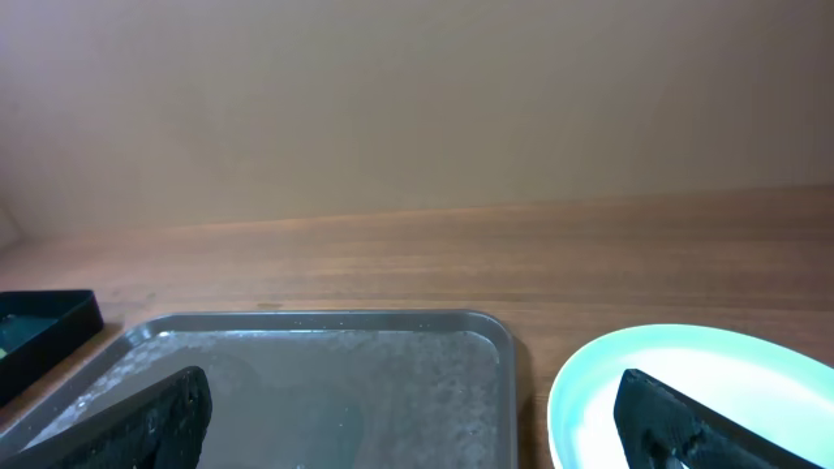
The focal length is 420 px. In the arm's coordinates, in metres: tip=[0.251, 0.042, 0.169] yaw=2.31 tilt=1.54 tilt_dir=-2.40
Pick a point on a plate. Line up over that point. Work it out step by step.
Plate: at (650, 360)
Spot straight below the gripper: below the picture
Error right in the picture ≈ 0.142 m
Error up in the picture ≈ 0.156 m
Picture right, in the arm's axes = (cos(yaw), sin(yaw)) = (cos(2.31), sin(2.31)) = (-0.674, 0.739)
Picture up, in the arm's axes = (-sin(yaw), cos(yaw)) = (-0.739, -0.674)
Move = error right × picture right + error up × picture up = 0.142 × (-0.674, 0.739) + 0.156 × (-0.739, -0.674) = (-0.211, 0.000) m
Target = tip + move = (0.251, 0.042) + (-0.211, 0.000) = (0.040, 0.042) m
Distance to move = √((-0.211)² + 0.000²) = 0.211 m
Lined up to begin with (within 0.02 m)? 0.211 ≥ 0.02, so no
